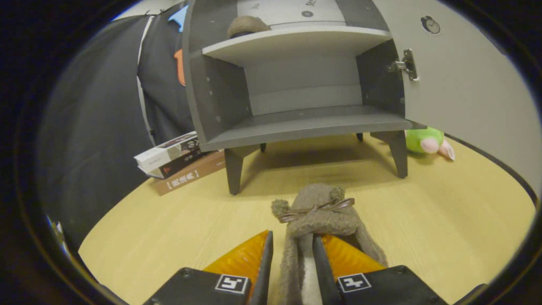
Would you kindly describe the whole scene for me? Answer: A small grey and white cabinet with short legs stands on a pale yellow wooden table, with a brown item on its shelf. Some boxes lie to the left and a green and pink plush toy is on the right. In front, a gripper with orange fingertips is at a grey-brown plush toy.
I want to know how far the green plush toy located at 424,140 is from the surface at 220,270. [centimeters] Answer in JSON. Answer: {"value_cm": 46}
Estimate the camera's range to the green plush toy located at 424,140. [centimeters] Answer in JSON. Answer: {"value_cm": 28}
distance from camera to the surface at 405,199? [centimeters] Answer in JSON. Answer: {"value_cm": 21}
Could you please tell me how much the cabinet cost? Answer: Sorry, I can't tell its price from the photo.
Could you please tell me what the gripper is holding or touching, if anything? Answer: The gripper has a soft, grey-brown plush toy with a bow between its fingers.
Would the surface at 294,189 be farther from the viewpoint than the surface at 288,151? Answer in JSON. Answer: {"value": false}
